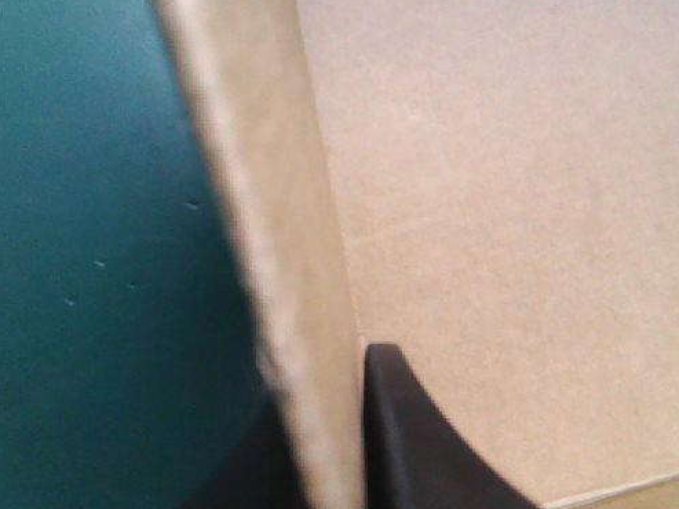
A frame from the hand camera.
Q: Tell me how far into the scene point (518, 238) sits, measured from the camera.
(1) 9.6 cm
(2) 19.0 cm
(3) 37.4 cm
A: 2
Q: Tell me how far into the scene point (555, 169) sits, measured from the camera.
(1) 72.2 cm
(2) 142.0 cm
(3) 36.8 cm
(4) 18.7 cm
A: 4
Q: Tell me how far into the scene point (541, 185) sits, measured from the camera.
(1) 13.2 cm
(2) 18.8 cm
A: 2
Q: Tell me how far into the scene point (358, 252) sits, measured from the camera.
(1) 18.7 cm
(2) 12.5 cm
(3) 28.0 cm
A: 1
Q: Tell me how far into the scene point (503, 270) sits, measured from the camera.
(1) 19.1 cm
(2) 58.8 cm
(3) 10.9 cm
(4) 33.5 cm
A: 1
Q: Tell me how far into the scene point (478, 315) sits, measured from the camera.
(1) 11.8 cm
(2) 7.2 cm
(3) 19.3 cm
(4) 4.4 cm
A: 3
